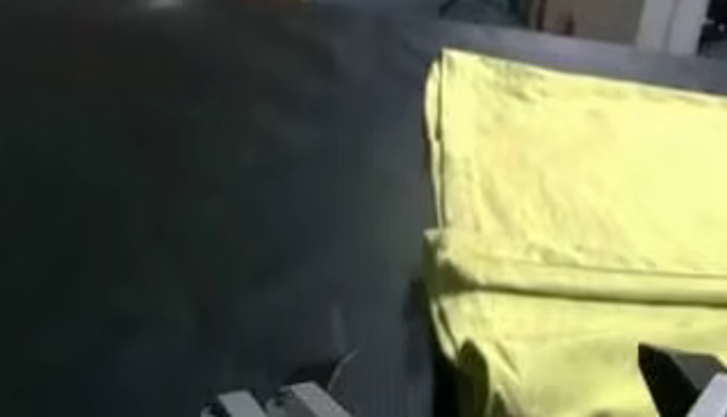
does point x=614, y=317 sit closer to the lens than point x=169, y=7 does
yes
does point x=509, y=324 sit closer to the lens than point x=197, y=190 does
yes
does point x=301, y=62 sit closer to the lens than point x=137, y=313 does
no
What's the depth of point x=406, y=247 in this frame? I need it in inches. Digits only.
13
